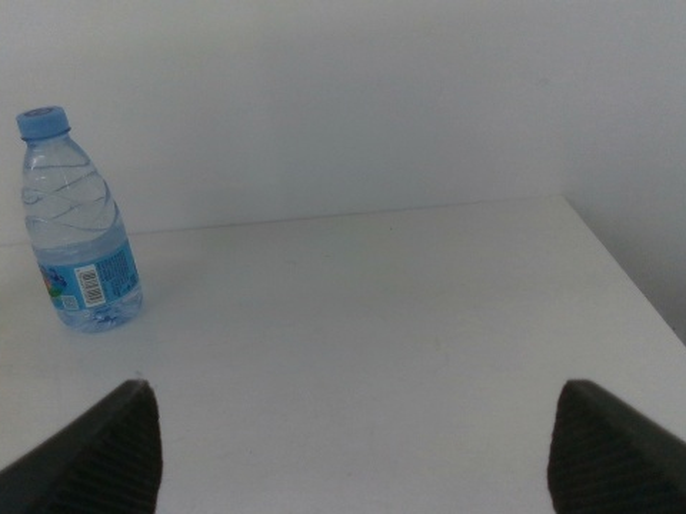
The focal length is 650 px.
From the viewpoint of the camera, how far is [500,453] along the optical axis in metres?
0.354

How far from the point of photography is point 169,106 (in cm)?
60.2

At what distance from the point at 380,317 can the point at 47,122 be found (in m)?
0.271

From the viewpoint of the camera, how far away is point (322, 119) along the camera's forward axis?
0.611 meters

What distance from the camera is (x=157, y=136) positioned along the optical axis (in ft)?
2.021

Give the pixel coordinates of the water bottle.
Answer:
(79, 222)

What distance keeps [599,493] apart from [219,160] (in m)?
0.566

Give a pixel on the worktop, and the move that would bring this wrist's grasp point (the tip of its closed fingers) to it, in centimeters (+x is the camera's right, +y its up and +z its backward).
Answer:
(408, 329), offset (4.4, -2.0, -34.8)

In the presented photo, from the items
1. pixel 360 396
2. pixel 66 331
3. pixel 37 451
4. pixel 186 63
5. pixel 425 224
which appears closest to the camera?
pixel 37 451

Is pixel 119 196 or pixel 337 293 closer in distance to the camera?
pixel 337 293

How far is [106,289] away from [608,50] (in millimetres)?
472

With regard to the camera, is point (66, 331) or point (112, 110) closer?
point (66, 331)

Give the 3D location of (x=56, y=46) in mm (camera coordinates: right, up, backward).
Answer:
(-257, 189, -575)

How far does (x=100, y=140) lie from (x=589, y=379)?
1.567ft

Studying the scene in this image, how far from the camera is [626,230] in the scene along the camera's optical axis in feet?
2.198

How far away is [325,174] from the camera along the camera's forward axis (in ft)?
2.092

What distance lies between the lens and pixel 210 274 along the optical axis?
0.561m

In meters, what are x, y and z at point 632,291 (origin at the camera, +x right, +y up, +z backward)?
(0.214, -0.026, -0.489)

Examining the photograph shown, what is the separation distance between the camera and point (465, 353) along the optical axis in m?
0.437
